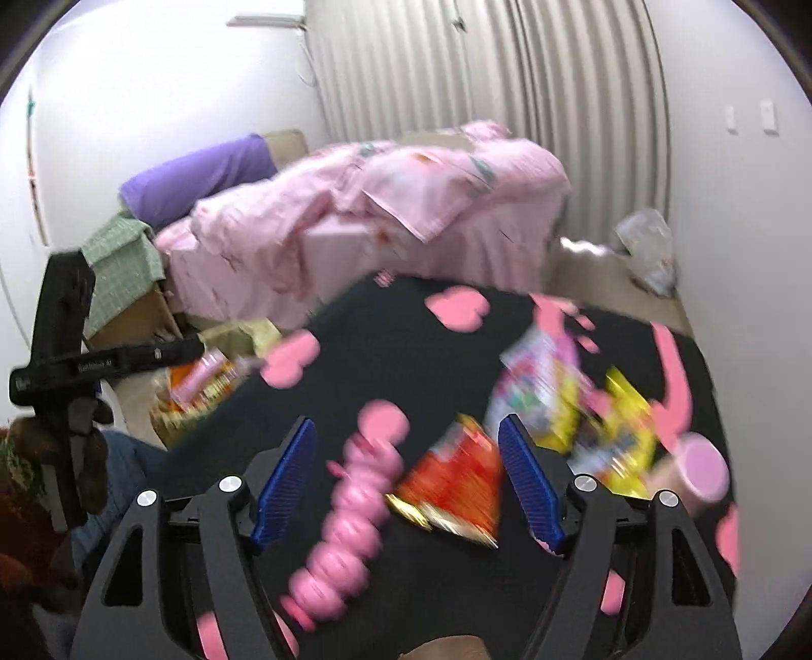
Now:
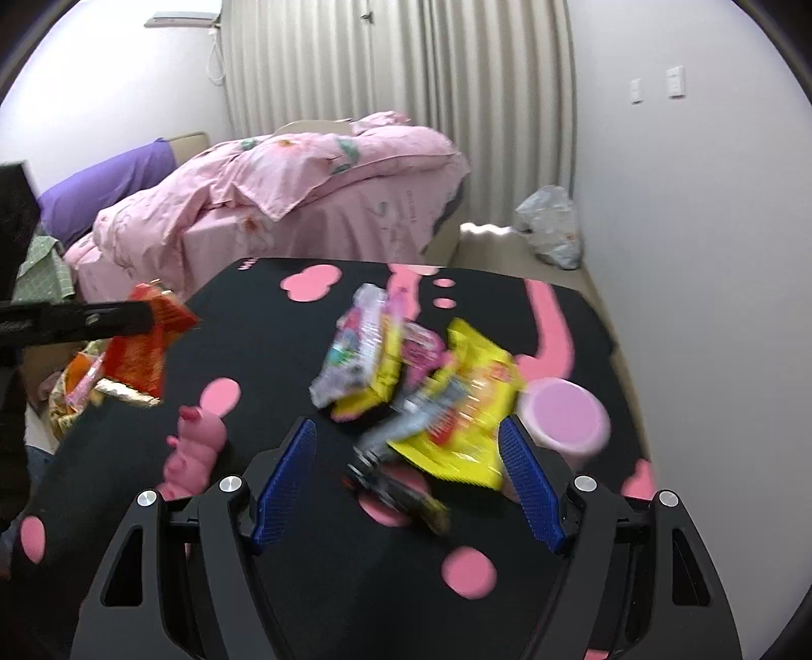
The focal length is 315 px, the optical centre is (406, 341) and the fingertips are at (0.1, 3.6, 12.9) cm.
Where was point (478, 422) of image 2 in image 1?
[631, 468]
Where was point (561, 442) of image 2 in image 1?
[699, 490]
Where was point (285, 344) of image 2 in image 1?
[447, 374]
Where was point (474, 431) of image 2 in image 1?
[627, 474]
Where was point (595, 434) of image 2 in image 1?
[719, 484]
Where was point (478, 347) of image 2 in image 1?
[629, 396]
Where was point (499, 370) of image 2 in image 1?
[644, 420]
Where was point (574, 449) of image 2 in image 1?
[706, 495]
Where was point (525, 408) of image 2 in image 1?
[676, 459]
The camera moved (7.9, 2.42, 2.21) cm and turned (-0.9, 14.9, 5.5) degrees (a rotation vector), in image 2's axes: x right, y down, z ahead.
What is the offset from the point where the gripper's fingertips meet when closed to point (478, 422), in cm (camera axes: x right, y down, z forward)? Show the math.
In image 1: (631, 468)
Lens distortion: too large to triangulate
Depth ≈ 20.1 cm
Right of the camera ≈ 4.8 cm
Down from the camera ≈ 5.4 cm
From the fingertips = (right, down, depth) − fingertips = (4.8, 5.4, 20.1) − (0.1, 3.6, 12.9) = (4.7, 1.8, 7.2) cm
Between the fingers? no
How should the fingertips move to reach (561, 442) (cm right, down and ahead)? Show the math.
In image 1: (699, 490)
Lens distortion: too large to triangulate
Depth ≈ 13.3 cm
Right of the camera ≈ 7.4 cm
Down from the camera ≈ 4.9 cm
From the fingertips = (right, down, depth) − fingertips = (7.4, 4.9, 13.3) − (0.1, 3.6, 12.9) = (7.3, 1.3, 0.4) cm
Between the fingers? no
